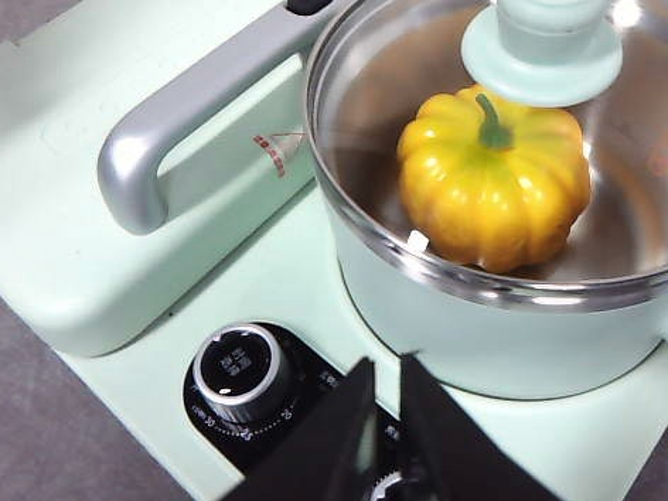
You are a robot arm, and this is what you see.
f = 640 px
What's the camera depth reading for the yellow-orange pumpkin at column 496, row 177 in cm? Approximately 24.3cm
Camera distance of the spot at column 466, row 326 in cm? Approximately 20.1cm
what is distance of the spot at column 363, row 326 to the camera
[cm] Approximately 27.2cm
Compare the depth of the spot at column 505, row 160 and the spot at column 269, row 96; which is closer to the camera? The spot at column 505, row 160
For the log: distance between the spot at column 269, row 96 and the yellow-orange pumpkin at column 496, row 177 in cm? Approximately 11.4cm
